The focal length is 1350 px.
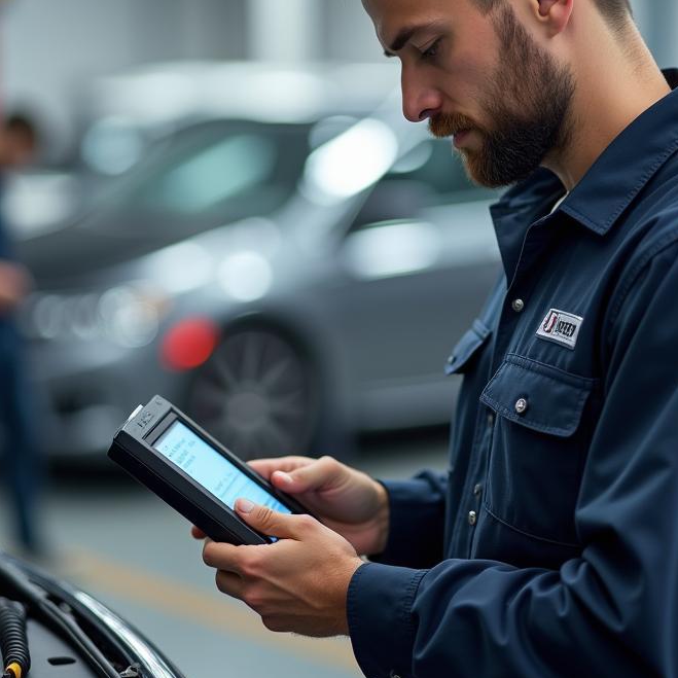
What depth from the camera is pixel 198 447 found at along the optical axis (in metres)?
1.64

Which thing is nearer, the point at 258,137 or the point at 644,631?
the point at 644,631

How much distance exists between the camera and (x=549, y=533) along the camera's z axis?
132cm

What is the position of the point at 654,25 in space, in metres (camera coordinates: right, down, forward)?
(3.97, -3.94, 16.81)

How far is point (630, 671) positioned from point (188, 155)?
542 cm

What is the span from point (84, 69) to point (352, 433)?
15.1 meters

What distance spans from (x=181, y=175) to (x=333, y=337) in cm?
119

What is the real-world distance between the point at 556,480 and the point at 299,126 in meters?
4.98

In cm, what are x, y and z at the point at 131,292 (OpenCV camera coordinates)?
(-83, -19, 541)

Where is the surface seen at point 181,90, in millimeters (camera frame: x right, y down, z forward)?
(-1419, -2242, 12106)

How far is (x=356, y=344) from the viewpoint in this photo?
5752 millimetres

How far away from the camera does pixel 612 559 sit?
3.82 feet

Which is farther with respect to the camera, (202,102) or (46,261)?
(202,102)

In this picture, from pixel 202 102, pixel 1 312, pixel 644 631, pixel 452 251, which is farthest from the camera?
pixel 202 102

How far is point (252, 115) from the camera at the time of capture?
6.36 meters

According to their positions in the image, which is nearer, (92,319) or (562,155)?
(562,155)

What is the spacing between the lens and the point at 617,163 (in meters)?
1.35

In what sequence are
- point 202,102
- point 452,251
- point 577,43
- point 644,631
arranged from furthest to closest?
point 202,102 > point 452,251 > point 577,43 > point 644,631

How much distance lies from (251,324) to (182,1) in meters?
16.1

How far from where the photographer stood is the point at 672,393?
1.16m

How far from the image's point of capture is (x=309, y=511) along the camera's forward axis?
1759 millimetres

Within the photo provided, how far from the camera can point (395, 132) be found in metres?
5.99

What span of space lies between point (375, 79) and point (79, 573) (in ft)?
11.5
